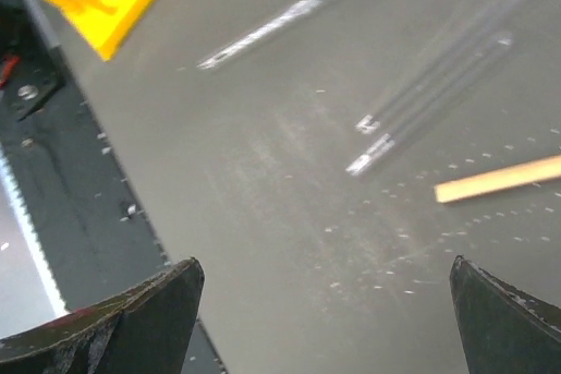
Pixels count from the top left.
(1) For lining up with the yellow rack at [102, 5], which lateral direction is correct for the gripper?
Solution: left
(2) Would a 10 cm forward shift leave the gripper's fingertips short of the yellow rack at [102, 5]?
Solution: yes
